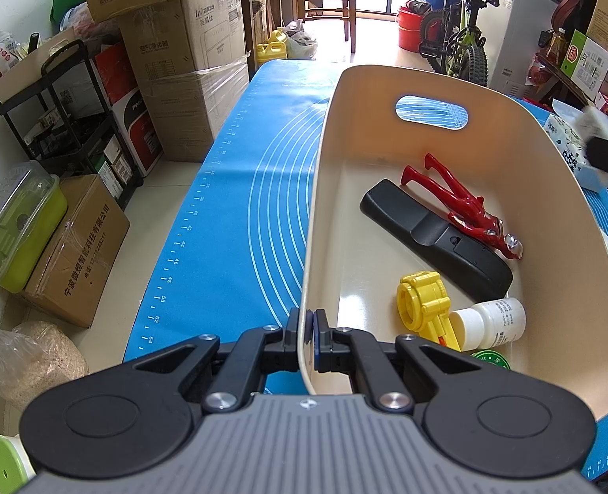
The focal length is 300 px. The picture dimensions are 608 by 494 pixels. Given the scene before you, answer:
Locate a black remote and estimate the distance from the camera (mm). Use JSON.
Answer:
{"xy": [435, 239], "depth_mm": 246}

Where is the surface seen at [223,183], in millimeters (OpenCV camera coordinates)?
(-91, -71, 316)

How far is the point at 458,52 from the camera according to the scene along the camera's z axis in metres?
0.70

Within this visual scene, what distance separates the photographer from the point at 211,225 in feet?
0.93

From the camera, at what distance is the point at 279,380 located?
7.83 inches

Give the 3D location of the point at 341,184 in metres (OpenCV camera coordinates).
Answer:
(0.038, -0.064, 0.294)

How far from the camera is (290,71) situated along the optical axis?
47.6 centimetres

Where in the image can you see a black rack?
[72,117]

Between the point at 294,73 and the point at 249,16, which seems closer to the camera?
the point at 294,73

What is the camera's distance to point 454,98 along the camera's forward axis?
0.25m

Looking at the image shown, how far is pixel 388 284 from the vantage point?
0.24 meters

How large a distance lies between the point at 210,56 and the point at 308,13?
1.34 metres

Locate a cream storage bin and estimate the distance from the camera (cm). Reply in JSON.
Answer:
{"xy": [518, 153], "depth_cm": 23.3}

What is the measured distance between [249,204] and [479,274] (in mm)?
231

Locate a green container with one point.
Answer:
(24,228)

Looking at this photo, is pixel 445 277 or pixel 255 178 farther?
pixel 255 178

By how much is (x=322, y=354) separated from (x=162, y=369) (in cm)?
5.1

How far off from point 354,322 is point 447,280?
0.10 m

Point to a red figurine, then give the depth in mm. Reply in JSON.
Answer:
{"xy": [459, 202], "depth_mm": 255}

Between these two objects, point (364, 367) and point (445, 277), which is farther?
point (445, 277)

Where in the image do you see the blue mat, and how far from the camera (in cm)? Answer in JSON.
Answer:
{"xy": [238, 208], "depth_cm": 29.5}

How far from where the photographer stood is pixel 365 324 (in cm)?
22.2

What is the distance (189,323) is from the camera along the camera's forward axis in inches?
8.97
